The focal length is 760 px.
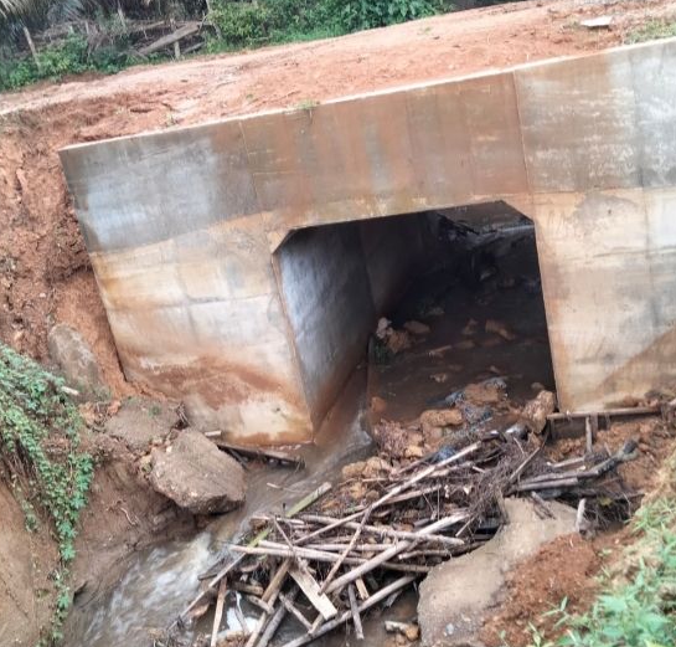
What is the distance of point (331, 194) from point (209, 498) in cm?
374

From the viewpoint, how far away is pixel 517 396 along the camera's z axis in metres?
9.75

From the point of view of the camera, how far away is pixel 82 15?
16.2 metres

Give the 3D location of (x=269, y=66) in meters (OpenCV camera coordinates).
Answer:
(-1.04, -3.92, 11.35)

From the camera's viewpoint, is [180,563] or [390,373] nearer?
[180,563]

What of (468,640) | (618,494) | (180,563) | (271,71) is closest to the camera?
(468,640)

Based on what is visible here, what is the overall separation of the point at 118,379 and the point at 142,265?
5.40 ft

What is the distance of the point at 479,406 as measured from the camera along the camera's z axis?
31.5ft

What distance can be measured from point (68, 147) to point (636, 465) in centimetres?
758

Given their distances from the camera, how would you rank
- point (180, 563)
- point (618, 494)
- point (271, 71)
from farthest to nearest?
point (271, 71) > point (180, 563) > point (618, 494)

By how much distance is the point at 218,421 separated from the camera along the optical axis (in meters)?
10.1

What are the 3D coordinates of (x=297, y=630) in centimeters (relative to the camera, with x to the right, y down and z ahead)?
(-38, 286, 724)

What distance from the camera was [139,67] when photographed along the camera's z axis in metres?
14.9

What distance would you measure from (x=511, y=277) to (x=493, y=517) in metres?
7.00

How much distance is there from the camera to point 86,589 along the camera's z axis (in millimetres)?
8376

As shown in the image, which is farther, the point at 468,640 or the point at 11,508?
the point at 11,508

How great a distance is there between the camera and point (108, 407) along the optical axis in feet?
31.7

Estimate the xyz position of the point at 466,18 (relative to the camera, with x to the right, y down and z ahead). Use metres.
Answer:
(2.16, -5.11, 12.42)

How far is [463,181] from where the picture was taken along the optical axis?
8.16 meters

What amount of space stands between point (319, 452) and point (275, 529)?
6.39 feet

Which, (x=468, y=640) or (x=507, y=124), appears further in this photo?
(x=507, y=124)

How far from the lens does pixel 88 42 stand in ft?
49.8

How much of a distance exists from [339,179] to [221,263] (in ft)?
6.18
